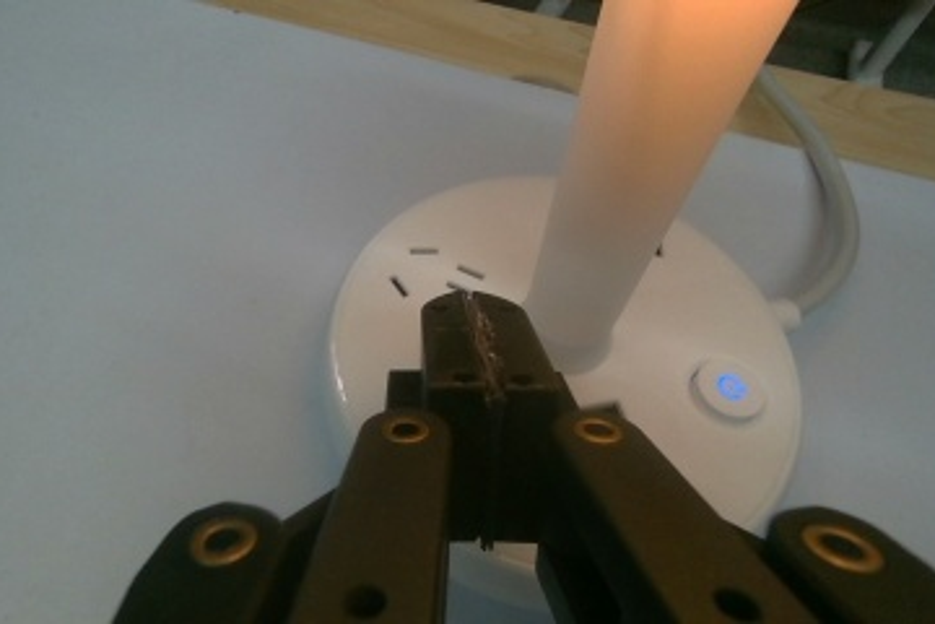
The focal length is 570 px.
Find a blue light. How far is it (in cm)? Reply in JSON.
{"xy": [731, 386], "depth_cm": 13.3}
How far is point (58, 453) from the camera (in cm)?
15.2
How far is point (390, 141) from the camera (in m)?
0.23
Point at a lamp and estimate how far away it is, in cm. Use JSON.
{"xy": [658, 328], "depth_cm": 14.3}
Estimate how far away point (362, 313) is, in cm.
14.5
